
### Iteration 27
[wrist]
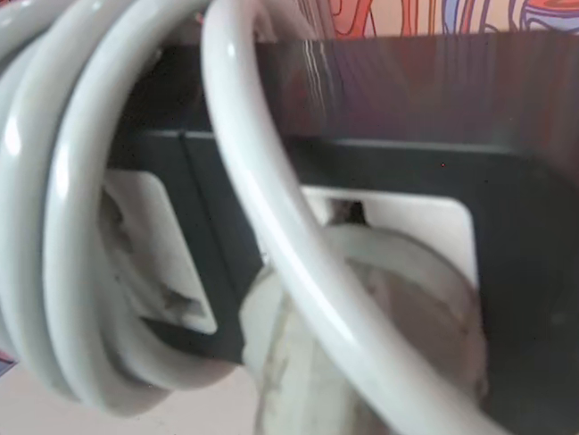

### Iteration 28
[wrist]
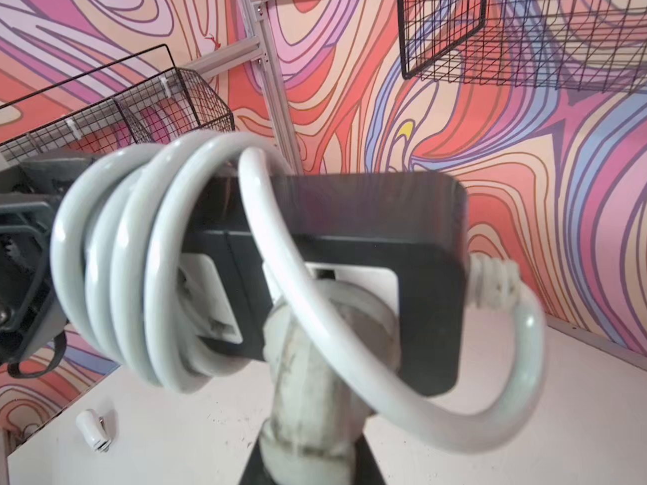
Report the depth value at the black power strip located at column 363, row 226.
The distance from the camera to the black power strip located at column 363, row 226 is 0.078 m.
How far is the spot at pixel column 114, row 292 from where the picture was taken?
The spot at pixel column 114, row 292 appears at a camera distance of 0.085 m.
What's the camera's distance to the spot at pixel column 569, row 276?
In camera coordinates, the spot at pixel column 569, row 276 has a depth of 0.508 m.
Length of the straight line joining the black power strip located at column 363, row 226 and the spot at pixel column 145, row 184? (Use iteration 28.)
The Euclidean distance from the black power strip located at column 363, row 226 to the spot at pixel column 145, row 184 measures 0.057 m.
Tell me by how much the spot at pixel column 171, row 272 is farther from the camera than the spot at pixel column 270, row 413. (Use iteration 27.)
From the viewpoint, the spot at pixel column 171, row 272 is farther than the spot at pixel column 270, row 413 by approximately 0.041 m.
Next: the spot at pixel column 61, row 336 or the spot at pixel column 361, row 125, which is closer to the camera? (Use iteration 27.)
Out of the spot at pixel column 61, row 336 and the spot at pixel column 361, row 125, closest to the camera is the spot at pixel column 361, row 125.
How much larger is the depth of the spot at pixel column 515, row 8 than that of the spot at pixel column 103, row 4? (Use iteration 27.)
From the camera, the spot at pixel column 515, row 8 is more distant than the spot at pixel column 103, row 4 by 0.473 m.
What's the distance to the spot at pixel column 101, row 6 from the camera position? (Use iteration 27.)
Relative to the camera, the spot at pixel column 101, row 6 sits at a depth of 0.094 m.
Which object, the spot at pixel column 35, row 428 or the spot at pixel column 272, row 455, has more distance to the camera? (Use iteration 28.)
Of the spot at pixel column 35, row 428 and the spot at pixel column 272, row 455, the more distant from the viewpoint is the spot at pixel column 35, row 428.
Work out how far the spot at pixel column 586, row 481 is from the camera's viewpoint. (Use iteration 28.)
Along the camera's viewing axis, the spot at pixel column 586, row 481 is 0.379 m out.
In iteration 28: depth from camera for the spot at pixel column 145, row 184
Measured from the camera, the spot at pixel column 145, row 184 is 0.085 m away.
